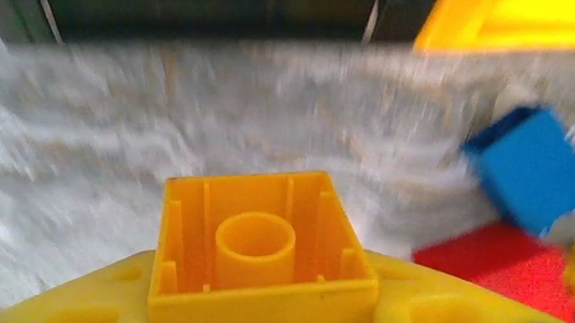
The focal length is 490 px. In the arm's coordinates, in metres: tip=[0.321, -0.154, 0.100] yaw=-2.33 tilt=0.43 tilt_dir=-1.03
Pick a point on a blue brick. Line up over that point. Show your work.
Blue brick: pixel (529, 167)
Where the gripper would land: (257, 279)
Offset right in the image ≈ 0.107 m
Offset up in the image ≈ 0.006 m
Image right, in the arm's axes = (cos(yaw), sin(yaw)) = (cos(-2.33), sin(-2.33)) = (-0.688, -0.725)
Image up, in the arm's axes = (-sin(yaw), cos(yaw)) = (0.725, -0.688)
Move = offset right × image right + offset up × image up = 0.107 × (-0.688, -0.725) + 0.006 × (0.725, -0.688) = (-0.069, -0.082) m
Goal = tip + move = (0.321, -0.154) + (-0.069, -0.082) = (0.252, -0.236) m
Distance to move = √((-0.069)² + (-0.082)²) = 0.107 m
Lined up before moving (within 0.02 m)? 0.107 ≥ 0.02, so no
